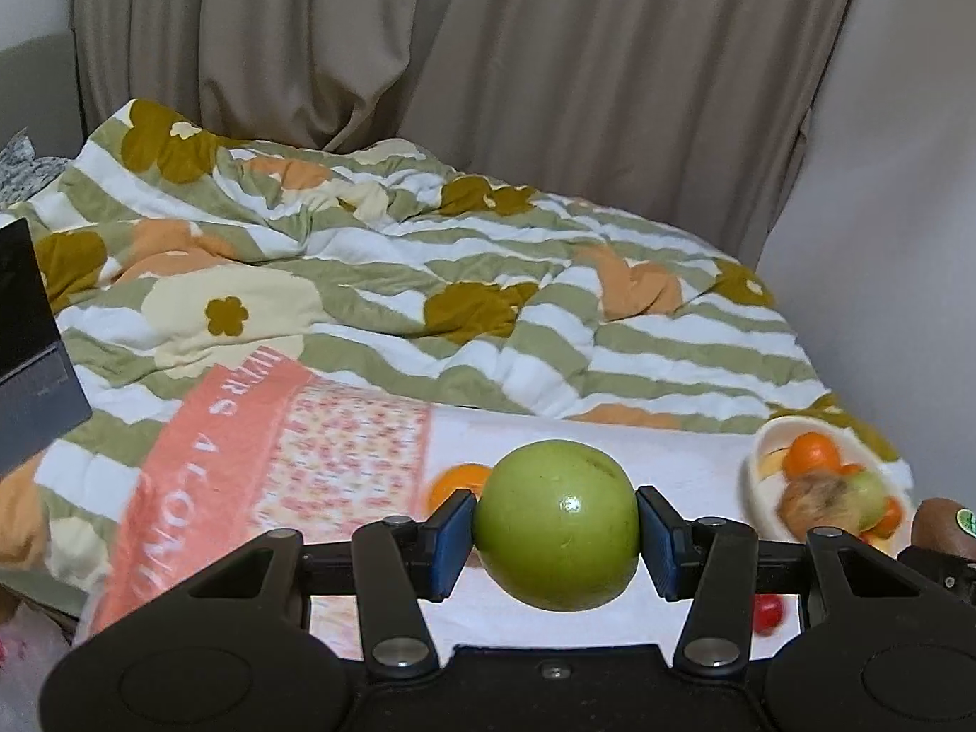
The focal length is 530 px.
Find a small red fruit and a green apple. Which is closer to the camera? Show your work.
Small red fruit: pixel (767, 612), depth ≈ 32.2 cm
Green apple: pixel (559, 526), depth ≈ 12.6 cm
Depths: 12.6 < 32.2
Closer to the camera: green apple
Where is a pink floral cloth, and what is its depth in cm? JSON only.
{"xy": [224, 454], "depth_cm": 31.1}
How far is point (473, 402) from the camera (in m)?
0.64
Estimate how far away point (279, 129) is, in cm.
111.1
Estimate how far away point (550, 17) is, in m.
1.11
